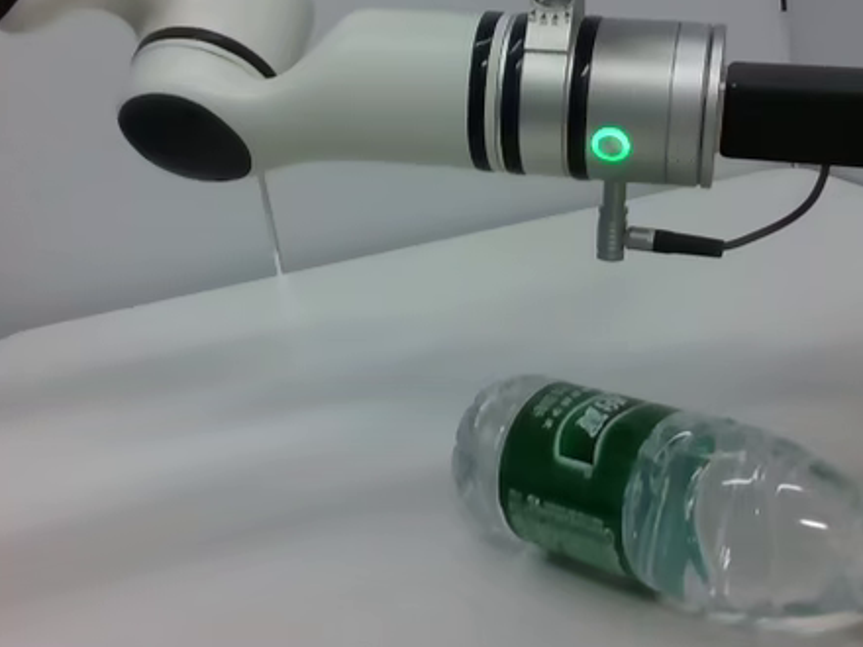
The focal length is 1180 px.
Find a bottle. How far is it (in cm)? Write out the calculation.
Location: (687, 510)
Endpoints: (683, 610), (745, 424)
Apparent size = √((745 − 683)² + (610 − 424)²) = 196 px
True size ≈ 6.2 cm
Depth = focal length × true size ÷ apparent size = 1180 × 6.2 ÷ 196 = 37.3 cm
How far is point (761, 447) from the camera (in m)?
0.374
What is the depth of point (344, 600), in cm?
42.6
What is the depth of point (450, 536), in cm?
45.8
